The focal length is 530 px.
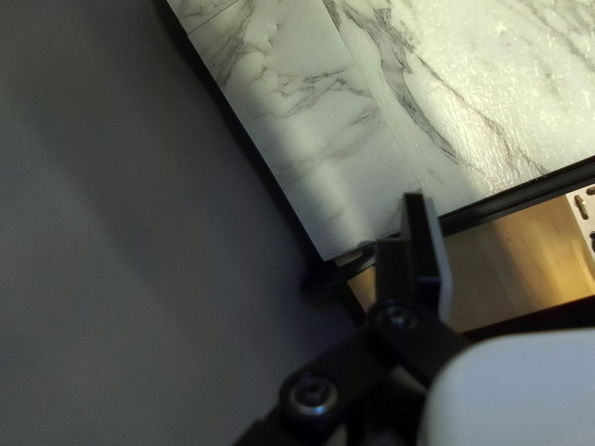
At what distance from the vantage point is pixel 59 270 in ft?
1.397

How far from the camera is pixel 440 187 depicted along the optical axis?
58.4cm

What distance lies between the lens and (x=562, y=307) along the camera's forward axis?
1.972 feet

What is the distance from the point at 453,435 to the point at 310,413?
0.101 ft

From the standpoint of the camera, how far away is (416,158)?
0.580 metres

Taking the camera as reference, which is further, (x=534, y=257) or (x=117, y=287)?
(x=534, y=257)

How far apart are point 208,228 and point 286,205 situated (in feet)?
0.411

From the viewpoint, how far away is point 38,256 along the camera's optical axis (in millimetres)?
417

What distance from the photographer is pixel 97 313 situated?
438mm

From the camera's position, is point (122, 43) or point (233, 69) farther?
point (233, 69)

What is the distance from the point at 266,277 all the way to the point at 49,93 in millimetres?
282

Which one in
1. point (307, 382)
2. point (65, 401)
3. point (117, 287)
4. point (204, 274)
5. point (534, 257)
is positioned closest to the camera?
point (307, 382)

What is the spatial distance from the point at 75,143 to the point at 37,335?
167mm

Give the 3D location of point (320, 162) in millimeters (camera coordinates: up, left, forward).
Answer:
(70, -28, 621)

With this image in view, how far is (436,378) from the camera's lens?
0.271ft

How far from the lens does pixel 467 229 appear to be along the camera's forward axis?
1.968 feet

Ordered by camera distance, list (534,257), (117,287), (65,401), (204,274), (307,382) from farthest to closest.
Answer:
(534,257)
(204,274)
(117,287)
(65,401)
(307,382)

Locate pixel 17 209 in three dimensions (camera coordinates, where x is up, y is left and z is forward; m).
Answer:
(0.010, 0.201, 0.416)

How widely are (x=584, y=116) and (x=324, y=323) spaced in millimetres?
383

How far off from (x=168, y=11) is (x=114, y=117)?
161 millimetres

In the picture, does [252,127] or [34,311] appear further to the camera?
[252,127]

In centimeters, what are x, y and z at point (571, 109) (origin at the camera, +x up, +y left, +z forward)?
(11.2, -26.8, 50.2)

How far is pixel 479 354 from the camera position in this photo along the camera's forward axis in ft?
0.256
